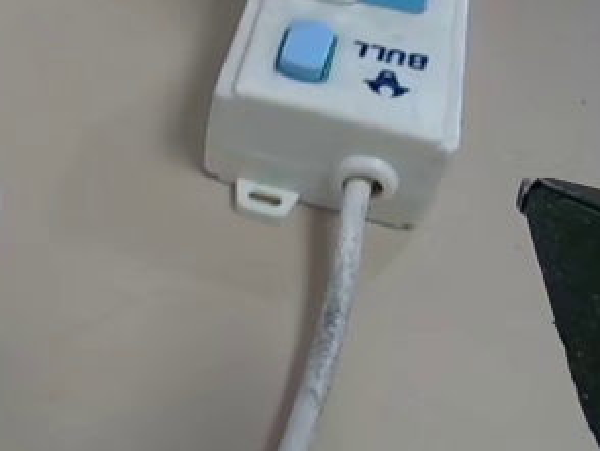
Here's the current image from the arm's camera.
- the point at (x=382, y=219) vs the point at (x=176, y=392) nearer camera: the point at (x=176, y=392)
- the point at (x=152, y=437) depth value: 0.164 m
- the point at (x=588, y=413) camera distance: 0.093 m
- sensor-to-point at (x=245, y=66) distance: 0.185 m
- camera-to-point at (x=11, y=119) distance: 0.199 m
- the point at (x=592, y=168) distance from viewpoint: 0.228 m
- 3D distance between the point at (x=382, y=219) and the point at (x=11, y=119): 0.098 m
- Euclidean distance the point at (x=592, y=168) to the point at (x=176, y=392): 0.129 m
